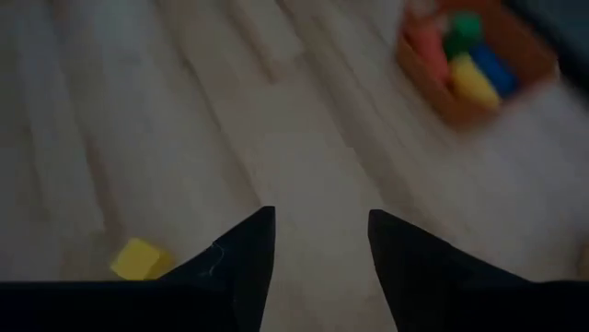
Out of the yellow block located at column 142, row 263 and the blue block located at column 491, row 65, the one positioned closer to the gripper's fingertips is the yellow block.
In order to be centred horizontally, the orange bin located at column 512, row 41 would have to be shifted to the left.
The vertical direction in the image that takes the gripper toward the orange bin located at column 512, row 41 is up.
